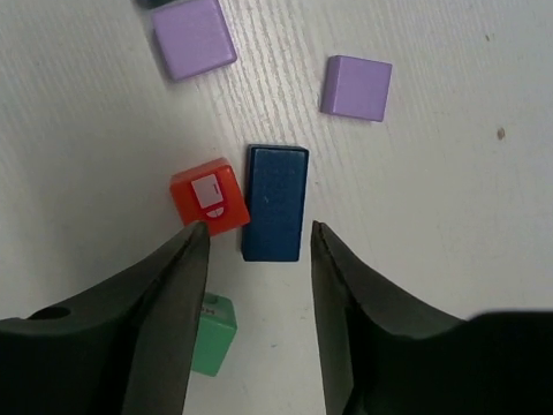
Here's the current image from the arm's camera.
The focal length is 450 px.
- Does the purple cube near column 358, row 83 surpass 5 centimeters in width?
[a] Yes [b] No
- [b]
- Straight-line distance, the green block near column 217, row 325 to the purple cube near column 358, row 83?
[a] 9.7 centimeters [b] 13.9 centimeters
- [b]
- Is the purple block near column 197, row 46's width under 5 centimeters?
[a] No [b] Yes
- [b]
